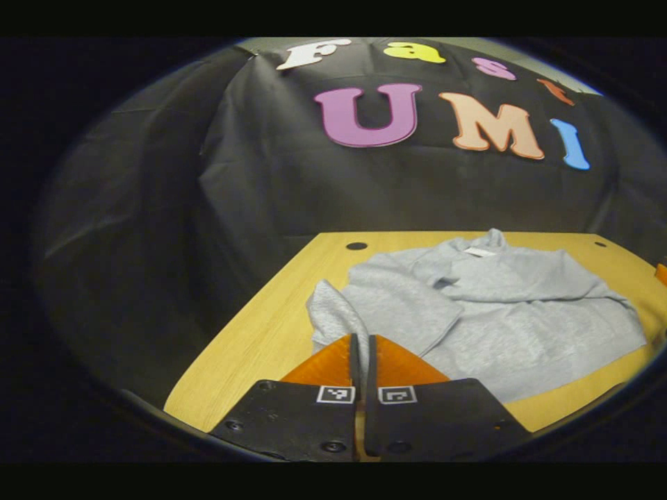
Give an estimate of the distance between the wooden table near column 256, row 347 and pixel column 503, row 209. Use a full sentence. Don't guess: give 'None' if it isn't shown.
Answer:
A string stretched from the wooden table near column 256, row 347 to pixel column 503, row 209 would measure 785 mm.
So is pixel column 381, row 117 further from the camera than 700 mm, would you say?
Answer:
no
